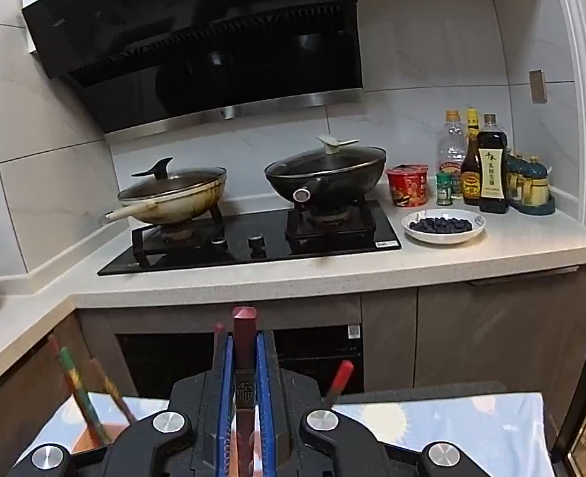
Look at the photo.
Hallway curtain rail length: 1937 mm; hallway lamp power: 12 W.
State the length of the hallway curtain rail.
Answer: The hallway curtain rail is 1937 mm long.
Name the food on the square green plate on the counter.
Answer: The plate is round and white; it holds dark berries.
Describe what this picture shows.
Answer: A gripper holds a dark red stick upright in a kitchen, facing a counter with a gas stove, lidded pans, bottles and a plate of dark berries.
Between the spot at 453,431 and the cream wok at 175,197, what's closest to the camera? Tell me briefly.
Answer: The spot at 453,431, by the look of it.
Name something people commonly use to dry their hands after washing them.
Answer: A towel.
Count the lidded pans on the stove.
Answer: Two.
